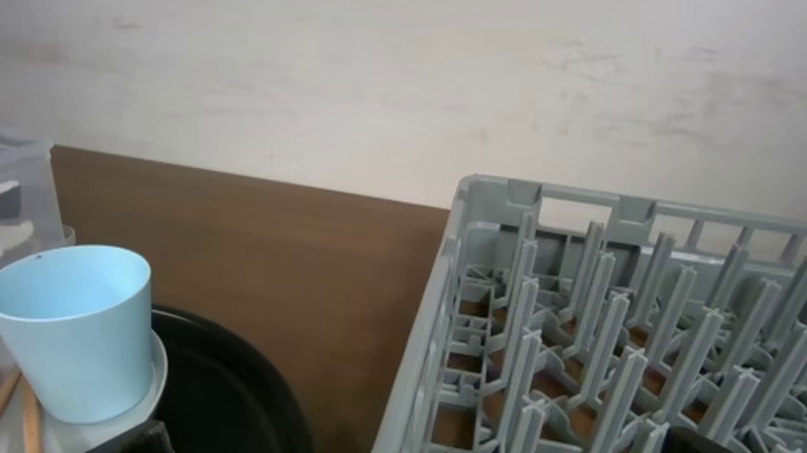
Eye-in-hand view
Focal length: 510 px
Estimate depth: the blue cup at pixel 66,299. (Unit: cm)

29.1 centimetres

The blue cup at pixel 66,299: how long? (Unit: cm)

9.7 centimetres

